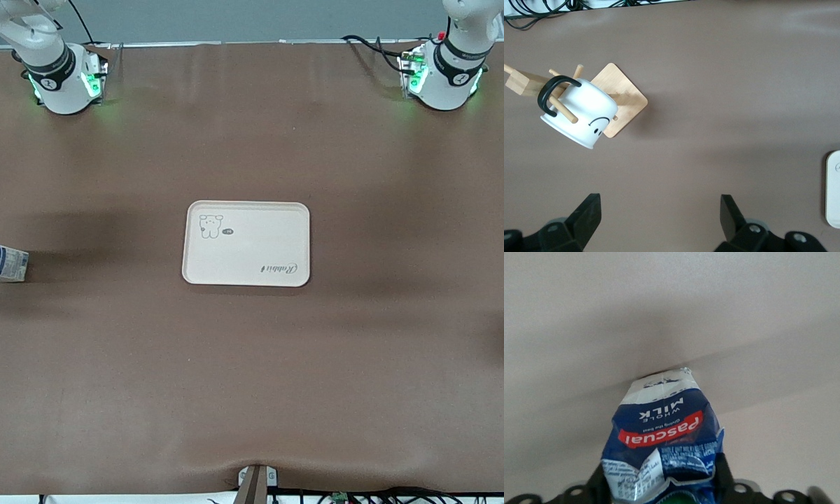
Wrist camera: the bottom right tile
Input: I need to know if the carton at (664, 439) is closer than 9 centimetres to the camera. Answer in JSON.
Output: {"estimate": false}
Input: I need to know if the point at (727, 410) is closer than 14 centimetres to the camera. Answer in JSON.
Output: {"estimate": false}
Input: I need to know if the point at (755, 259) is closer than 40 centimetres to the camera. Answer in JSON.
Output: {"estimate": true}
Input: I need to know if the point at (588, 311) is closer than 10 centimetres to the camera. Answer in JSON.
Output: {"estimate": false}
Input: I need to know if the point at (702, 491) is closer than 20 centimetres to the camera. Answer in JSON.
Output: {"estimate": true}
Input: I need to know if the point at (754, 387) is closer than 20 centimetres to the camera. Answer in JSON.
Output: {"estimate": false}
